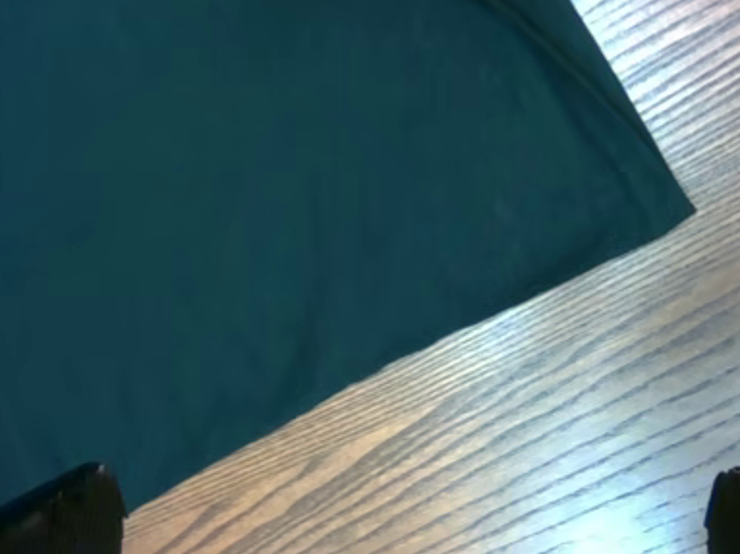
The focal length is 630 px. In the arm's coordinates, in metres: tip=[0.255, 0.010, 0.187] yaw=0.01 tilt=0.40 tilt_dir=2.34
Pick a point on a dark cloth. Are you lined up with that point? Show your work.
Dark cloth: at (211, 153)
Spot straight below the gripper: (538, 285)
Offset right in the picture ≈ -0.169 m
Offset up in the picture ≈ 0.061 m
Picture right, in the arm's axes = (cos(yaw), sin(yaw)) = (cos(0.01), sin(0.01)) = (1.000, 0.010)
Picture up, in the arm's axes = (-sin(yaw), cos(yaw)) = (-0.010, 1.000)
Move = offset right · picture right + offset up · picture up = -0.169 · (1.000, 0.010) + 0.061 · (-0.010, 1.000) = (-0.170, 0.059) m
Goal = tip + move = (0.255, 0.010) + (-0.170, 0.059) = (0.085, 0.069) m
Distance to move = √((-0.170)² + 0.059²) = 0.180 m
Lined up (within 0.02 m)? 0.180 ≥ 0.02, so no
